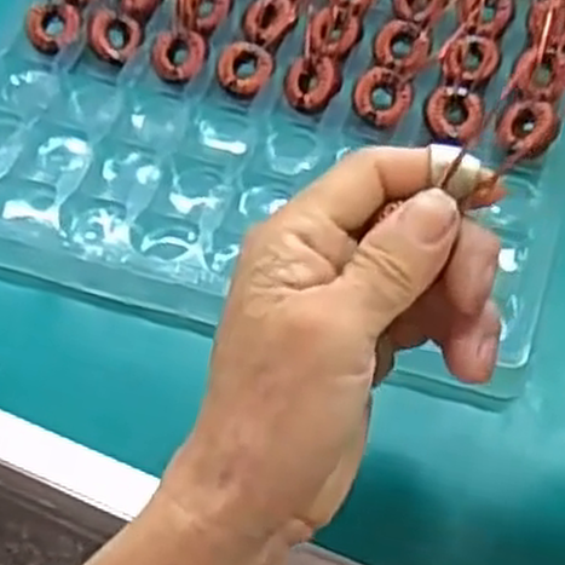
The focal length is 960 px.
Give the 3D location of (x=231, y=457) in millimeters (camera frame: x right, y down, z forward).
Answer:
(-14, 50, 272)

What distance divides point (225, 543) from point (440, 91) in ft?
0.82

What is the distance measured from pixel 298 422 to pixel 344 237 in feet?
0.20

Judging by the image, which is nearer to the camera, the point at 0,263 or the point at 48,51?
the point at 0,263

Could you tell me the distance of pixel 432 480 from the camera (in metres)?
0.40

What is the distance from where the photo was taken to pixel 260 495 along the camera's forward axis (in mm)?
270

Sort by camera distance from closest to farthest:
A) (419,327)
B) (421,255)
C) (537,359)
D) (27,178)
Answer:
(421,255), (419,327), (537,359), (27,178)

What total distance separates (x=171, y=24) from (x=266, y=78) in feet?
0.19

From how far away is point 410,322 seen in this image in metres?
0.32

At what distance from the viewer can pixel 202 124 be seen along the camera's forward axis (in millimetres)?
456

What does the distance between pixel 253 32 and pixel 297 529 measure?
269 millimetres

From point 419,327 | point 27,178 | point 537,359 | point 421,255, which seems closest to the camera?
point 421,255

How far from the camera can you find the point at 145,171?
45.2 centimetres

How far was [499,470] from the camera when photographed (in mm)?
393

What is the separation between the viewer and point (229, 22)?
0.48m

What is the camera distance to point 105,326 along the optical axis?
0.41m

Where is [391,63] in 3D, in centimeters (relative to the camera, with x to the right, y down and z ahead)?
(5.2, -10.3, 45.8)

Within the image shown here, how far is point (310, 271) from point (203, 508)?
76 millimetres

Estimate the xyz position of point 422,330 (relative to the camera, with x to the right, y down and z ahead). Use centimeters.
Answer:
(4.8, 1.6, 32.5)

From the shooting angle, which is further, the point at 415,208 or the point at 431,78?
the point at 431,78

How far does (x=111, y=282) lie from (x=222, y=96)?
0.356 feet

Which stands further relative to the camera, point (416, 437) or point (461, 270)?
point (416, 437)

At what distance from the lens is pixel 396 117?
44.6 centimetres
